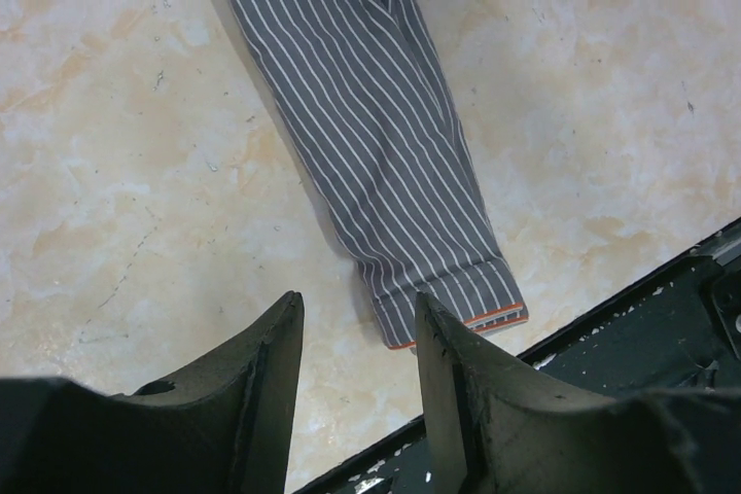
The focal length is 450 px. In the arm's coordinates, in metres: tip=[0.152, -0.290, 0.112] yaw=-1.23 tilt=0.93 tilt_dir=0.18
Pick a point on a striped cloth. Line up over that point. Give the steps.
Striped cloth: at (343, 51)
Spot straight below the gripper: (318, 289)
Gap right in the image: about 0.009 m
Gap up in the image: about 0.126 m
Image right, in the arm's axes = (cos(yaw), sin(yaw)) = (cos(-1.23), sin(-1.23)) = (0.334, -0.942)
Image up, in the arm's axes = (-sin(yaw), cos(yaw)) = (0.942, 0.334)
Move = gap right * image right + gap up * image up = 0.009 * (0.334, -0.942) + 0.126 * (0.942, 0.334) = (0.122, 0.034) m
Goal = tip + move = (0.152, -0.290) + (0.122, 0.034) = (0.274, -0.256) m
Distance to move = sqrt(0.122^2 + 0.034^2) = 0.127 m
Lined up to begin with (within 0.02 m)? 0.127 >= 0.02, so no
